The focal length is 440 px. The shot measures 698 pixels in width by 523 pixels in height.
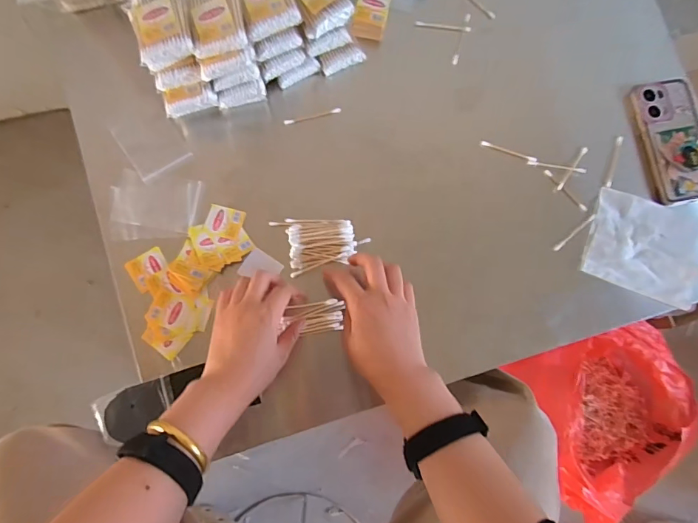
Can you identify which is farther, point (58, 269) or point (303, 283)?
point (58, 269)

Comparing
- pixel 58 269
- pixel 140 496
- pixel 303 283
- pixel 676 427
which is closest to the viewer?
pixel 140 496

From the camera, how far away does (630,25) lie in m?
0.62

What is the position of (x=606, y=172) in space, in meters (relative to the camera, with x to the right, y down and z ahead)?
(0.330, -0.111, 0.578)

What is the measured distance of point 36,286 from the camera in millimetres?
958

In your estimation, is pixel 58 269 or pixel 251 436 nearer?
pixel 251 436

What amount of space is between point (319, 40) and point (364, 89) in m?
0.08

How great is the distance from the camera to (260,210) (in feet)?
1.78

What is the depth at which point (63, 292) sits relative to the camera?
96.7 centimetres

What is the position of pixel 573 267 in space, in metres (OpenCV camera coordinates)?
(0.277, 0.009, 0.545)

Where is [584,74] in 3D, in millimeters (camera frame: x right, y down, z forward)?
(311, -243, 609)

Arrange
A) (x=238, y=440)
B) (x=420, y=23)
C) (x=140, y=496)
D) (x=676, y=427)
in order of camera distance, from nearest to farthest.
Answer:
(x=140, y=496) < (x=238, y=440) < (x=420, y=23) < (x=676, y=427)

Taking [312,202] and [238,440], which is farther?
[312,202]

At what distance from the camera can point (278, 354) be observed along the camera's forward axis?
44.0 centimetres

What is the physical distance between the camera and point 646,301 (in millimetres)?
531

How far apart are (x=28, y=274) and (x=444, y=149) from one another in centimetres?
92.3

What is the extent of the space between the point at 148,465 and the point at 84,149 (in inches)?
15.54

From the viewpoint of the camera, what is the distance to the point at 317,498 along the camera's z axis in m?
0.88

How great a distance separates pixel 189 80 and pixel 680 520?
3.960 ft

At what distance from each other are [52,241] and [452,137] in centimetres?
89.4

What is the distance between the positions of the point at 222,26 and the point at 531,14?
1.323 feet

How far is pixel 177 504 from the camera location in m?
0.34

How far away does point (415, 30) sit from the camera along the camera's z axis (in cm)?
60.1
